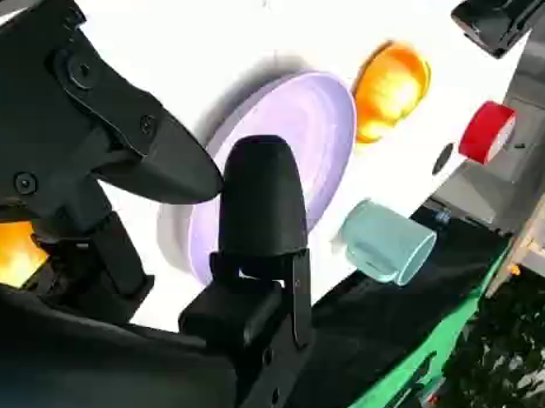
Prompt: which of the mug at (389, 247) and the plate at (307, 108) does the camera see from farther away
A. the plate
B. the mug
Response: B

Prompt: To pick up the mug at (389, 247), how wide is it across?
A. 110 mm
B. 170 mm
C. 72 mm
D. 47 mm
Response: A

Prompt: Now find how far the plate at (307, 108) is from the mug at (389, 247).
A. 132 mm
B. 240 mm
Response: B

